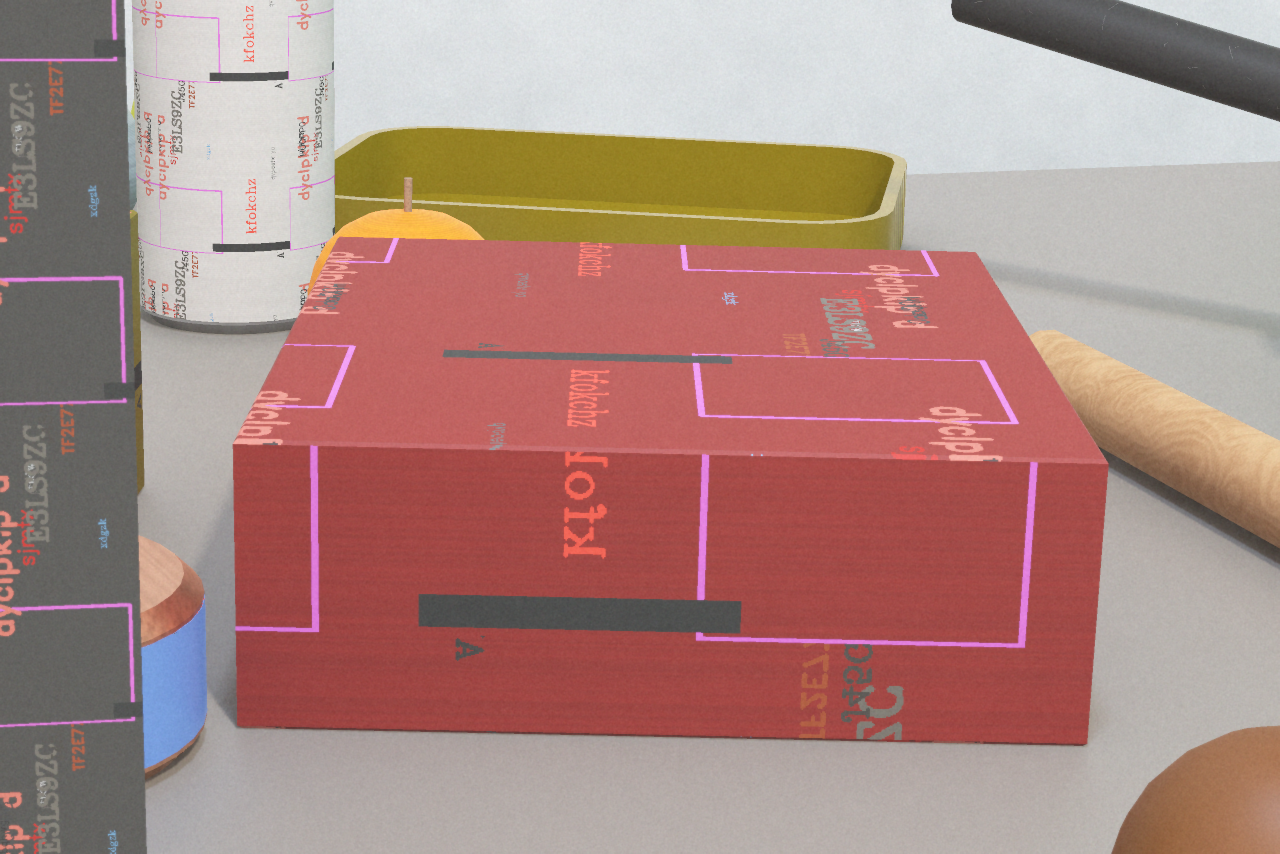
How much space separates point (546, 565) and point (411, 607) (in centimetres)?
2.9

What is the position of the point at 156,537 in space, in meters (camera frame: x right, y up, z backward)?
(-0.122, -0.028, -0.672)

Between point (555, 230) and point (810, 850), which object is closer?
point (810, 850)

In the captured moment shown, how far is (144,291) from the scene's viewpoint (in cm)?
88.9

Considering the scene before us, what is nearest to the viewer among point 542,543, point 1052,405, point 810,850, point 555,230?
point 810,850

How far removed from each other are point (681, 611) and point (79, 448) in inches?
6.95

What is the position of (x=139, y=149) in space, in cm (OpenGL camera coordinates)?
(-16.6, 9.2, -87.8)

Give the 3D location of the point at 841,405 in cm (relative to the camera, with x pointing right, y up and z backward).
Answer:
(4.3, 0.5, -57.2)

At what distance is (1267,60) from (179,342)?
14.18 inches

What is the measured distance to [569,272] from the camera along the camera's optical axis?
694 mm

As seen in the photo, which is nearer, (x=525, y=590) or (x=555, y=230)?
(x=525, y=590)

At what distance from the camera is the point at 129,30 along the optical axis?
119.2 cm

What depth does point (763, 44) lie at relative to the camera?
4.239 ft

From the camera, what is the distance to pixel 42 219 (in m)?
0.388

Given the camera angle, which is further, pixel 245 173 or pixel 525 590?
pixel 245 173

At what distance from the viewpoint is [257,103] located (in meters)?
0.857

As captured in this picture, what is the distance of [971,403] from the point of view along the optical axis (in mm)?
576

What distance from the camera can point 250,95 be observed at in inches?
33.69

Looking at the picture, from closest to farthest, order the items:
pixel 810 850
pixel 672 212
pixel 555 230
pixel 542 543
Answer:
pixel 810 850 < pixel 542 543 < pixel 555 230 < pixel 672 212

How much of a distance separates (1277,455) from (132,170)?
0.474 metres

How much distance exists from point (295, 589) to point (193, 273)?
0.348 meters

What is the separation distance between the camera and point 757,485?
537mm

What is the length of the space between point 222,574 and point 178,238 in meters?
0.250
